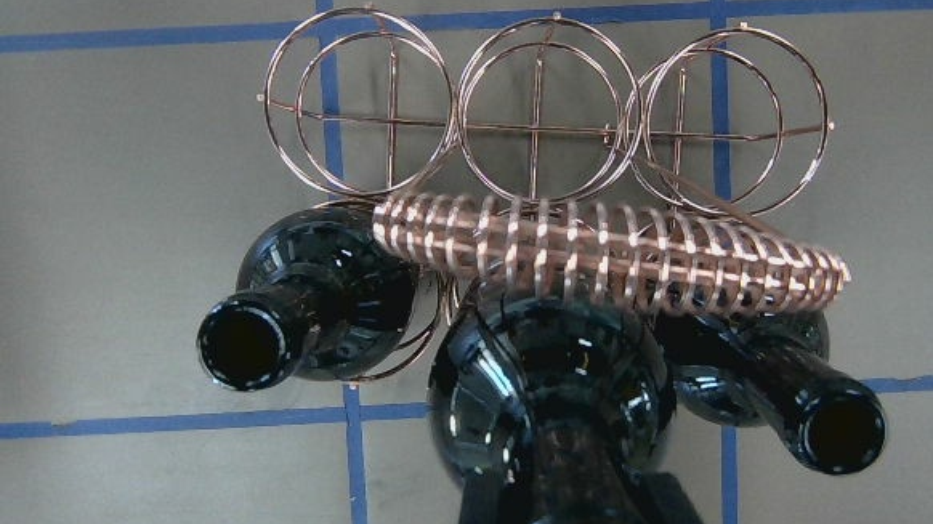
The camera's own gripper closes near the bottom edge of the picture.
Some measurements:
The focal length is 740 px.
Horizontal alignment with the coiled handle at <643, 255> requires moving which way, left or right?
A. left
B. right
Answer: B
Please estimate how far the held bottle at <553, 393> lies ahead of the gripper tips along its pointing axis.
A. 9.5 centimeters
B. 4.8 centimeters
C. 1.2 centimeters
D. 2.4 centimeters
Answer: D
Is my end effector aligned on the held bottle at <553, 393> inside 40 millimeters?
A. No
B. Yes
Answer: B
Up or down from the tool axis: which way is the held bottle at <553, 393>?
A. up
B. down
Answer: A
